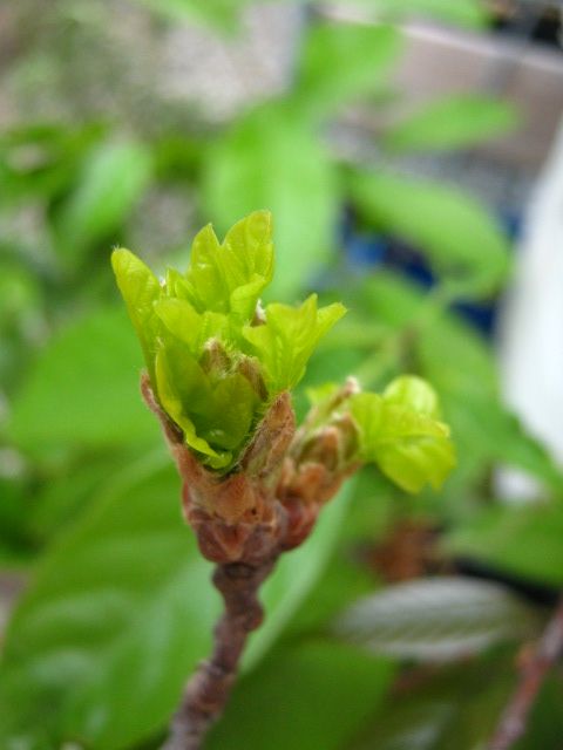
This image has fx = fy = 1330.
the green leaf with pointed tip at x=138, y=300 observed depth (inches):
3.2
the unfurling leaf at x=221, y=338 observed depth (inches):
3.2
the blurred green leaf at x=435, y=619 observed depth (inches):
6.6
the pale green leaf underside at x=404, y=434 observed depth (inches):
3.7
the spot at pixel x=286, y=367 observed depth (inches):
3.2
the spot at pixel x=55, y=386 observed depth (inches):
7.7
